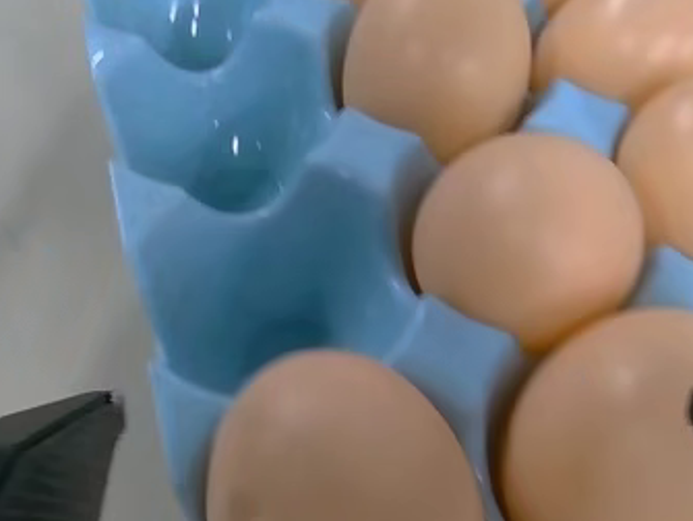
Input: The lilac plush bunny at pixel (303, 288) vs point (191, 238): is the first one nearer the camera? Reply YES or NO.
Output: lilac plush bunny not found
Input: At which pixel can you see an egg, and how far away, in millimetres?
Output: (346, 513), 105 millimetres
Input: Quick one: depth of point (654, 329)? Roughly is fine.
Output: about 122 millimetres
